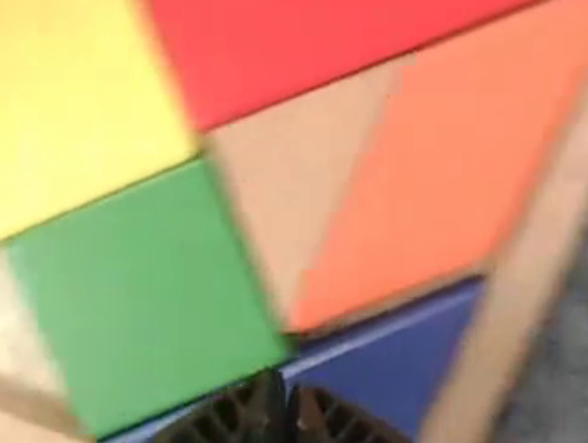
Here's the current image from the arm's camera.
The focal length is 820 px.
- depth to the point at <370, 112> (mm): 134
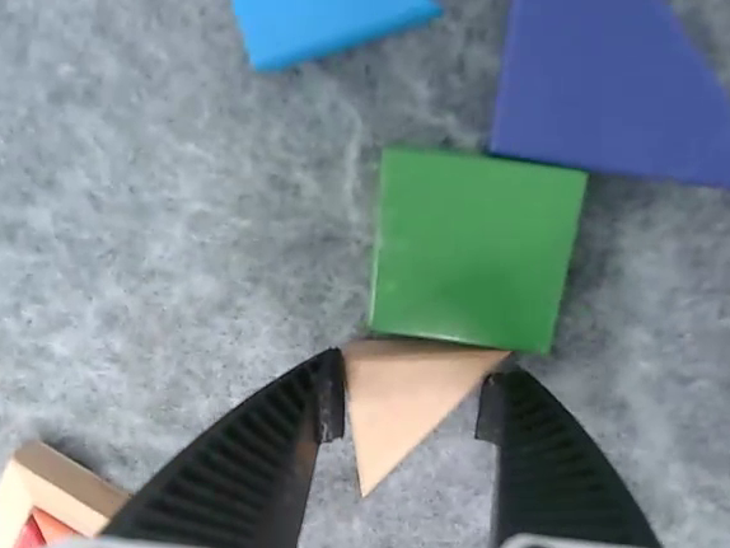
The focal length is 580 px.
- depth to the green square located at <472, 251> (mm): 105
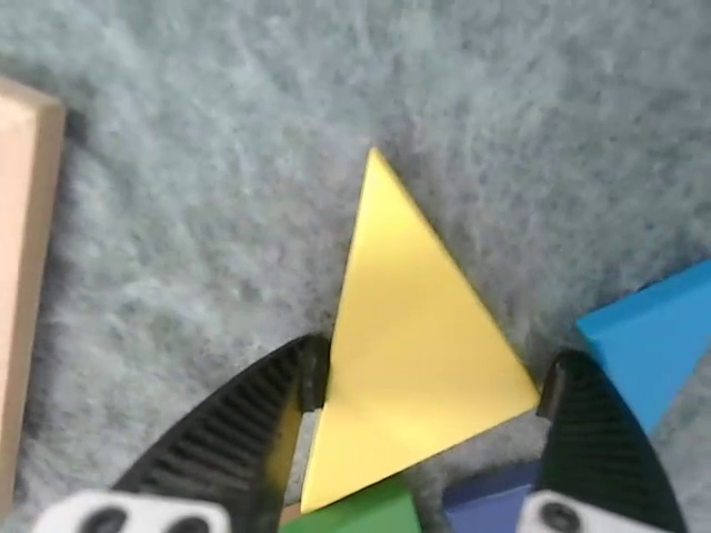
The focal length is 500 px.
- depth to the yellow triangle located at <411, 334> (mm): 107
